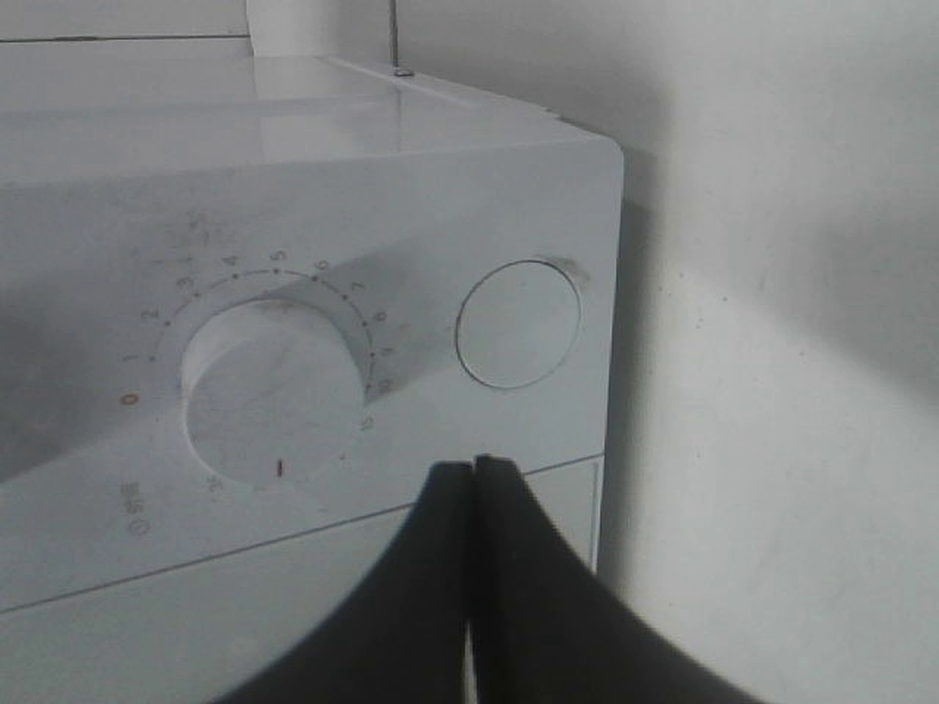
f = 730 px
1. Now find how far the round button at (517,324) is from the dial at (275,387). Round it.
About 6 centimetres.
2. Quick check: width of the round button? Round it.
About 3 centimetres.
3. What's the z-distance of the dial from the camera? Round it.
About 15 centimetres.
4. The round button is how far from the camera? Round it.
About 19 centimetres.
